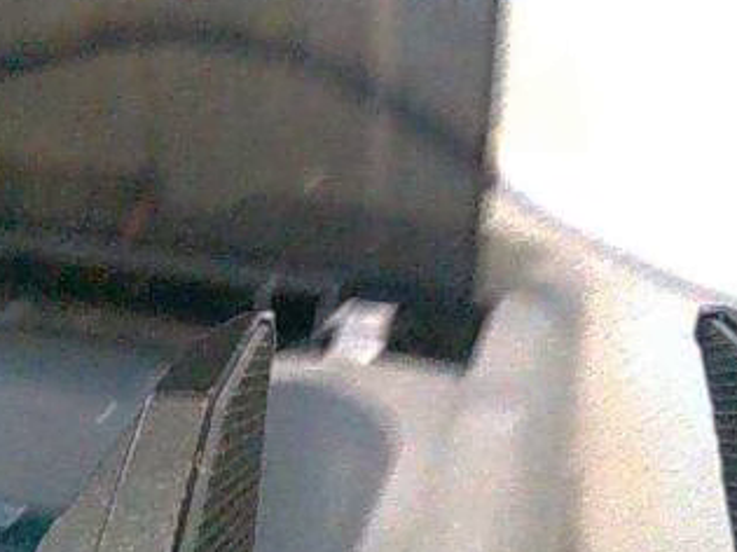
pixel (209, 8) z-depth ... 12.0 inches
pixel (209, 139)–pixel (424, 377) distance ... 4.5 inches
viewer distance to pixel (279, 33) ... 11.8 inches
